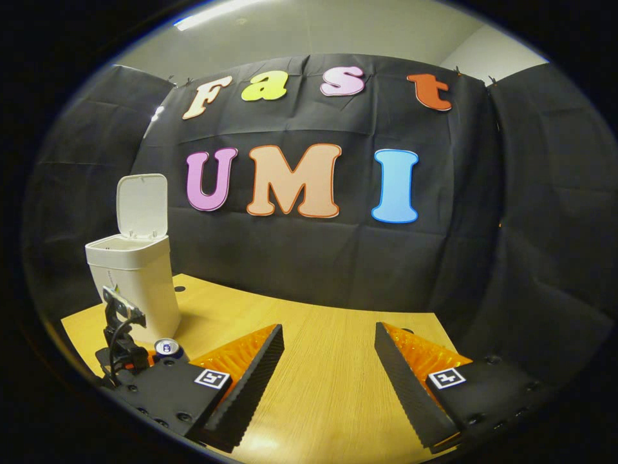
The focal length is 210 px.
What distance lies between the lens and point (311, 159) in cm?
72.5

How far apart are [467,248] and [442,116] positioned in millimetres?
614

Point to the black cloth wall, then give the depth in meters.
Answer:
(320, 258), 0.731 meters

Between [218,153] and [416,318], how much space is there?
1.048m

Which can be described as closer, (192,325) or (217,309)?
(192,325)

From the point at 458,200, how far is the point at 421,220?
17.8 centimetres

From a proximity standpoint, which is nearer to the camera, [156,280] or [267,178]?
[156,280]

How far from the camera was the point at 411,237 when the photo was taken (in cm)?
66.1

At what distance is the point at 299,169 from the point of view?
73.6 centimetres

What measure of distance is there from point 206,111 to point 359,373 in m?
1.296

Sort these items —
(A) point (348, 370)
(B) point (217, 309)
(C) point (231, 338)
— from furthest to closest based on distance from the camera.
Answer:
(B) point (217, 309) → (C) point (231, 338) → (A) point (348, 370)

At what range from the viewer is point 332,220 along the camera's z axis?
716 millimetres

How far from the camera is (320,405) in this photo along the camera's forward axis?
242 mm

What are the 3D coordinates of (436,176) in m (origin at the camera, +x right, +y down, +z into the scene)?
(0.441, -0.235, 0.634)

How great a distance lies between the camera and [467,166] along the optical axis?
0.604m

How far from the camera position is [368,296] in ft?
2.298

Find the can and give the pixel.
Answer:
(167, 348)

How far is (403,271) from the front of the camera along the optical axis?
2.199 feet

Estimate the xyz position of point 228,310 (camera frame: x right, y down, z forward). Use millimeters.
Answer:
(-255, 268, 583)
